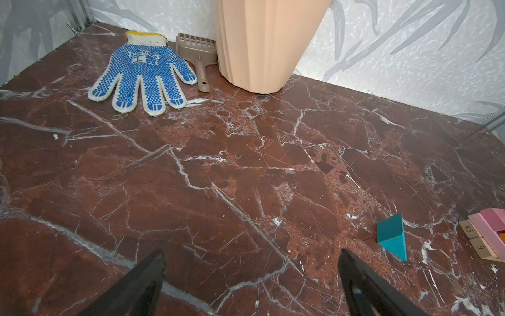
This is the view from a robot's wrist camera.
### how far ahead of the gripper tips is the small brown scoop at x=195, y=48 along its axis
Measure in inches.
about 13.9 in

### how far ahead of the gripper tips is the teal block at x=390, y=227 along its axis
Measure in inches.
about 4.0 in

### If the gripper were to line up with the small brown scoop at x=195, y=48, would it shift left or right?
left

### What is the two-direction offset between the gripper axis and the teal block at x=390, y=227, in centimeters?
17.9 cm right, then 8.9 cm down

